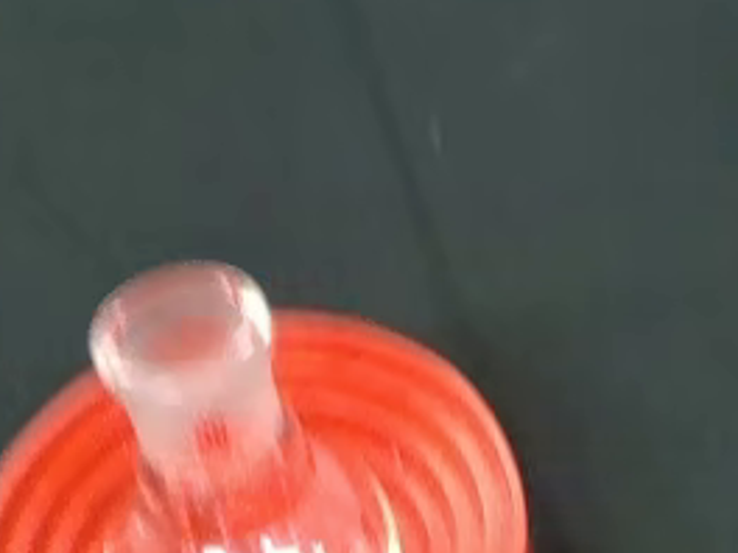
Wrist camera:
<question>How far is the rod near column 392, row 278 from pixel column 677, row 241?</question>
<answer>I can't spot any rod.</answer>
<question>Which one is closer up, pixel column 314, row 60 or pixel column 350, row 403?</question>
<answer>pixel column 350, row 403</answer>
